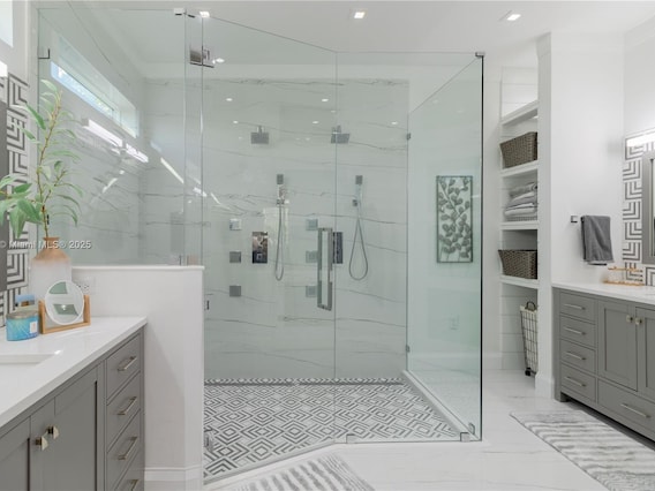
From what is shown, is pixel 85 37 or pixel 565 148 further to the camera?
pixel 565 148

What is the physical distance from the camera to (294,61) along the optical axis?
2.57 meters

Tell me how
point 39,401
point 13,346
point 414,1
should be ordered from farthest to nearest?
point 414,1
point 13,346
point 39,401

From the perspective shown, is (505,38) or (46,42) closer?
(46,42)

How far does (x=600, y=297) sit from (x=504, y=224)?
1141mm

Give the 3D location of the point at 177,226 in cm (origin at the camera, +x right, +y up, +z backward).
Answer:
(-79, 10, -205)

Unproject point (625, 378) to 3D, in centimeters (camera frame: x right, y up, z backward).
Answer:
(184, -83, -255)

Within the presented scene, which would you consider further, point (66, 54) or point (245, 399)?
point (245, 399)

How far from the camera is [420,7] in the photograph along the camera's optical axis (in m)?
2.74

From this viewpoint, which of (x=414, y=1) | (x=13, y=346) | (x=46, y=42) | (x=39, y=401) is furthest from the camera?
(x=414, y=1)

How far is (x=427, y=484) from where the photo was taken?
2.00 m

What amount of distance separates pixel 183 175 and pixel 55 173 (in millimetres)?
577

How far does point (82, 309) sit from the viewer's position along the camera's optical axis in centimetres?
168

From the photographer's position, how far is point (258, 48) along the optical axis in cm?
243

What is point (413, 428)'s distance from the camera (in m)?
2.52

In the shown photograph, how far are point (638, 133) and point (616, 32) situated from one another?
80cm

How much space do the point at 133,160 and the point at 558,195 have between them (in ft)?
9.90

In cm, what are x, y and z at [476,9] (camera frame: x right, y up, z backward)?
(102, 162, -279)

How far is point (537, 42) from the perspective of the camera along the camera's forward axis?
329cm

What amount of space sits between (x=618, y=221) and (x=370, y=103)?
2.18m

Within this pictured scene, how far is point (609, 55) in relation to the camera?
10.6 ft

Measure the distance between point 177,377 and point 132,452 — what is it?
1.16 feet

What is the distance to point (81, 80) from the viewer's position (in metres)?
2.01
